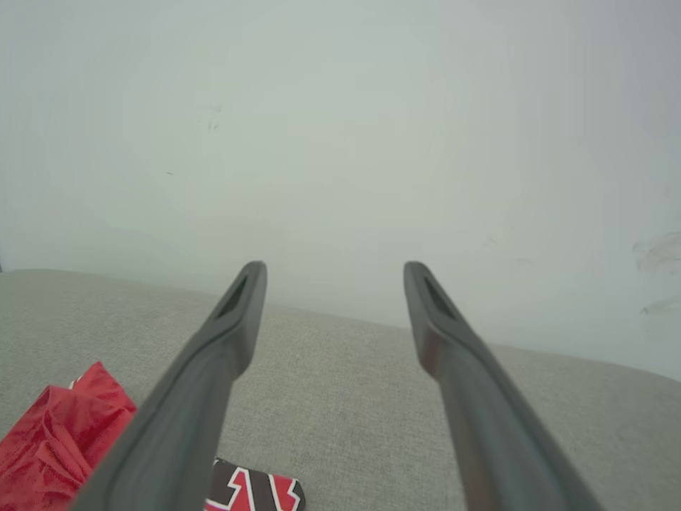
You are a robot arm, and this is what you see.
Using depth, how far is the spot at (445, 129) from the spot at (487, 277)? Measure in mm. Reply in plain English.
~250mm

Using depth, how far is the spot at (112, 23) from the spot at (8, 30)? Measure in mm. Reply in plain English.
~286mm

Using depth, how far is the spot at (168, 98) from the spot at (667, 293)? Measure in mm. Reply in plain English.
~894mm

Is the spot at (8, 30) less than 420mm from the camera? Answer yes or no.
no

I'd like the distance from the camera to the spot at (142, 66). Measure in mm. Reply in plain English.
Approximately 614mm.

Let me know the depth of the spot at (667, 293). Measure in mm. Reply in plain English.
Somewhere near 521mm.

Work out how far the spot at (168, 98) is from the camera's viewpoint. Measure in mm. Reply in plain English.
Its depth is about 622mm.

